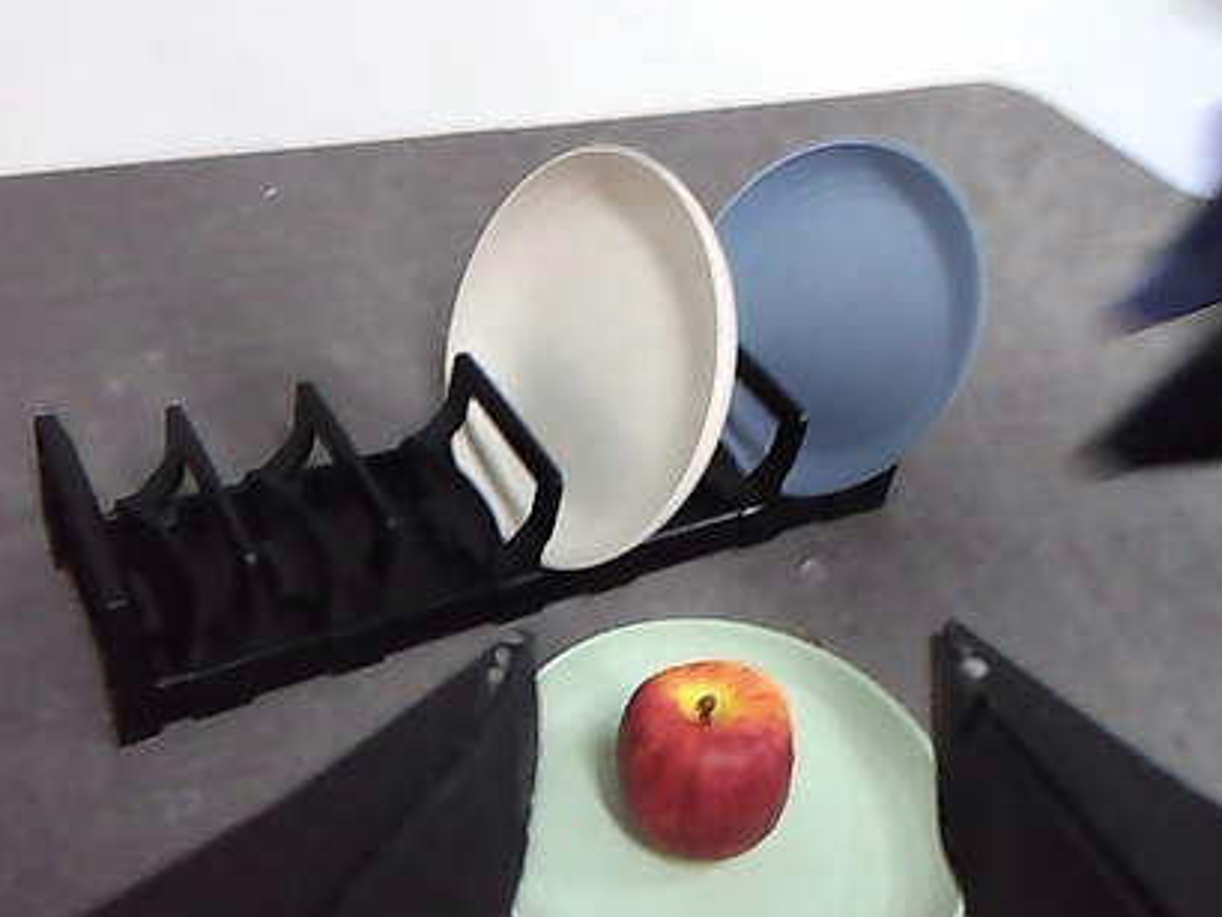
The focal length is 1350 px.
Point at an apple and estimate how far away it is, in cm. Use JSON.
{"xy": [703, 748], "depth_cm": 52.2}
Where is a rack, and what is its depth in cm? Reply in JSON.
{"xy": [225, 592], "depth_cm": 59.6}
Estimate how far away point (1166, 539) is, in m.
0.771
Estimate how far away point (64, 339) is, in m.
0.725
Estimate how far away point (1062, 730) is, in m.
0.106
